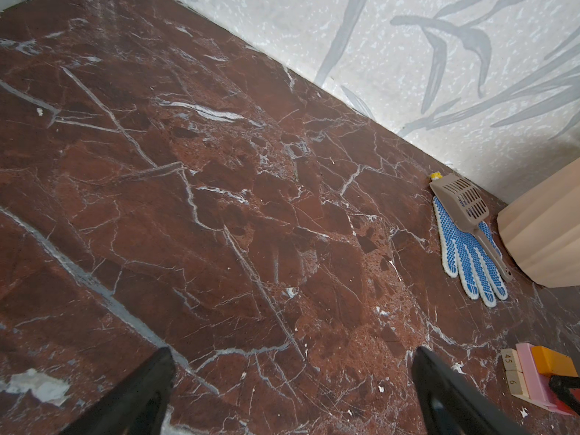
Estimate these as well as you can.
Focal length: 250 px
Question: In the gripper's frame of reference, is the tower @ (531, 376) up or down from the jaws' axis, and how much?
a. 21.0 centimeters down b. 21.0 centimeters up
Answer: a

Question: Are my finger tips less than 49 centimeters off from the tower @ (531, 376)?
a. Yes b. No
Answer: a

